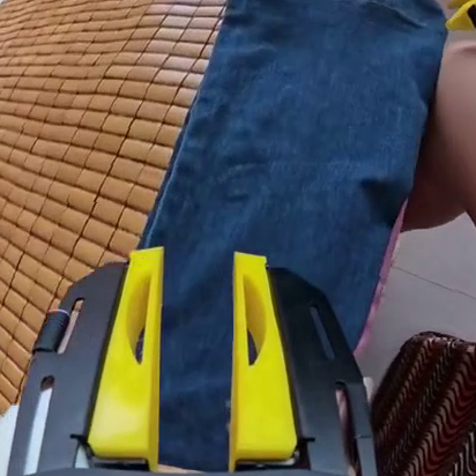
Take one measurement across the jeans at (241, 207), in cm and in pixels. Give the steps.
Real size ≈ 21.0 cm
Edges: (164, 181), (383, 256)
Size in pixels = √((383 − 164)² + (256 − 181)²) = 231 px
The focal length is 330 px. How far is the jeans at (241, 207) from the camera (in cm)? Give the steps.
Distance from the camera = focal length × real size / size in pixels = 330 × 21.0 / 231 = 30.0 cm
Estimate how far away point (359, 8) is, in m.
0.29
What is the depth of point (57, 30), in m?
0.48
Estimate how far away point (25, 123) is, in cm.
44.1
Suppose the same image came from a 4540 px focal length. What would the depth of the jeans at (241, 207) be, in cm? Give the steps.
Distance from the camera = focal length × real size / size in pixels = 4540 × 21.0 / 231 = 412.7 cm
